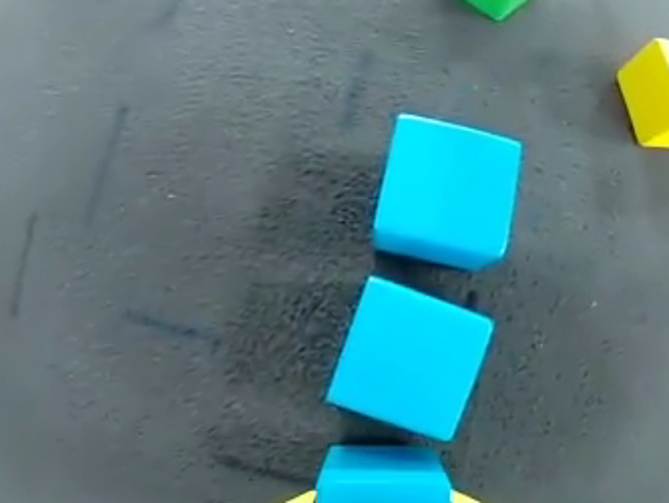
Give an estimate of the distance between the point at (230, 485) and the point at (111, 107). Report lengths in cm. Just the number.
14.2
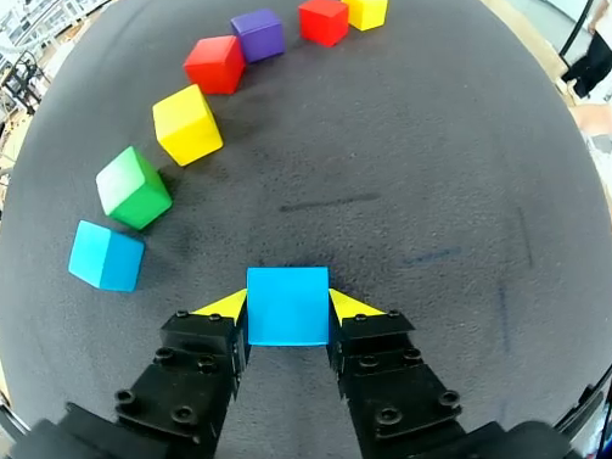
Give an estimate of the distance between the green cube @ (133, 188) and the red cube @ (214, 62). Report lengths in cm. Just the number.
8.9
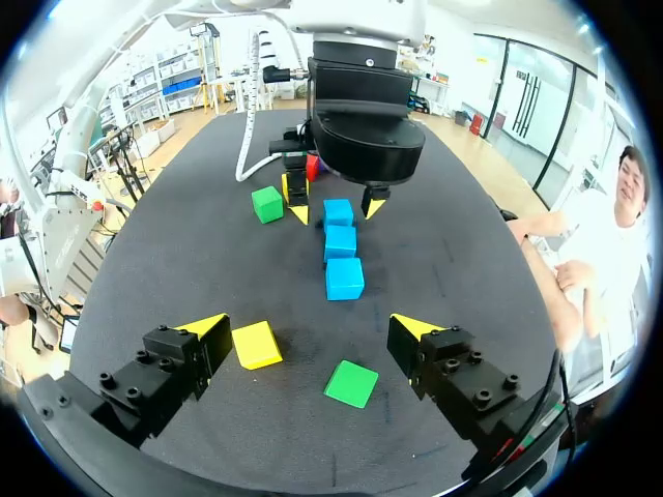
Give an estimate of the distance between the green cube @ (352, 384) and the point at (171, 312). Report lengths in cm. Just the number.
18.6
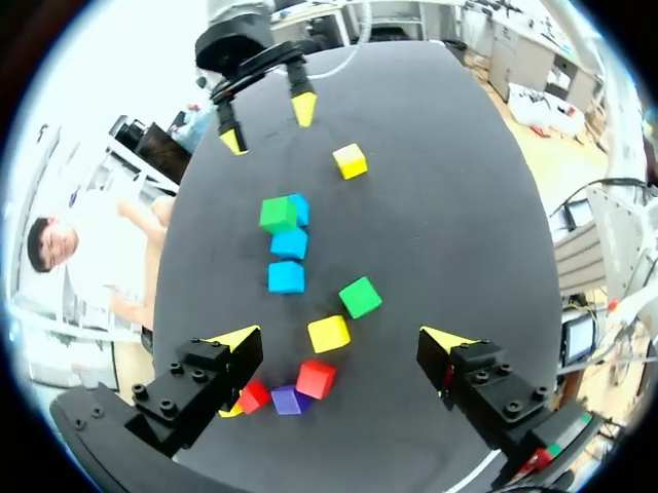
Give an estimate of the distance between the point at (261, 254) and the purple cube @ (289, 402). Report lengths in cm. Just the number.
18.7
